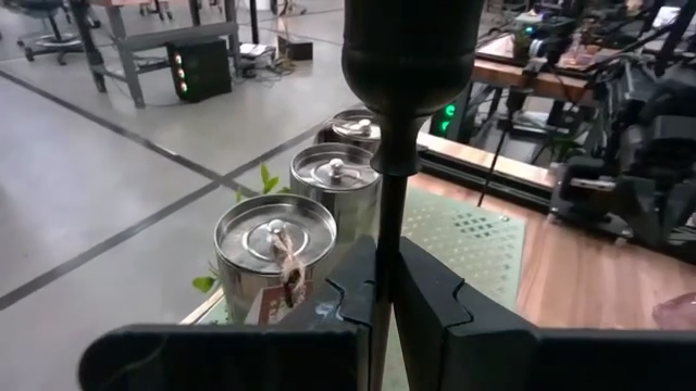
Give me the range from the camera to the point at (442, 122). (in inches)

About 78.8 in.

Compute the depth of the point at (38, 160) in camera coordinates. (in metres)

About 2.101 m.

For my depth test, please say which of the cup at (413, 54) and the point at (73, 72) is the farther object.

The point at (73, 72).

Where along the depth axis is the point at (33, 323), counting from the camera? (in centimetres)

About 126.7 cm.

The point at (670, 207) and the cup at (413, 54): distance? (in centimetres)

About 46.7 cm.

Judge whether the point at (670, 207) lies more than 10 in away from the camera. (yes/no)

Yes.

